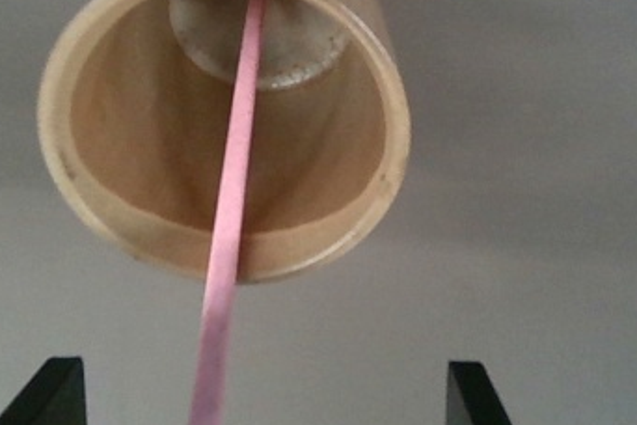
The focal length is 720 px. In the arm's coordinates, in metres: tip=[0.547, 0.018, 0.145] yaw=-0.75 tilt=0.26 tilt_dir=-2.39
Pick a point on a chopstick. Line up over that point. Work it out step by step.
Chopstick: at (226, 289)
Where the gripper would land: (295, 139)
Gap right in the image ≈ -0.011 m
Gap up in the image ≈ 0.018 m (measured parallel to the ground, though from here the point appears below the landing spot)
Image right, in the arm's axes = (cos(yaw), sin(yaw)) = (cos(-0.75), sin(-0.75)) = (0.732, -0.682)
Image up, in the arm's axes = (-sin(yaw), cos(yaw)) = (0.682, 0.732)
Move = gap right × image right + gap up × image up = -0.011 × (0.732, -0.682) + 0.018 × (0.682, 0.732) = (0.004, 0.021) m
New position = tip + move = (0.547, 0.018) + (0.004, 0.021) = (0.551, 0.039) m
Length of the move = √(0.004² + 0.021²) = 0.021 m
Already lined up (within 0.02 m)? 0.021 ≥ 0.02, so no
